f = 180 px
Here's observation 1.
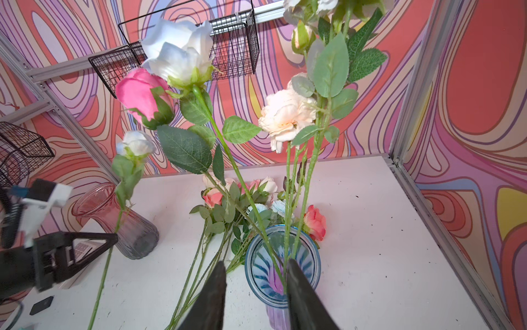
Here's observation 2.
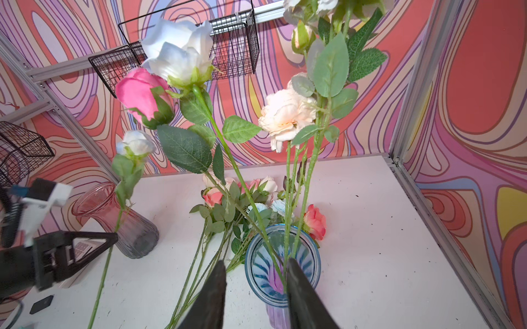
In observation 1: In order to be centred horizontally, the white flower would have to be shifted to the right.
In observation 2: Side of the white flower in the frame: left.
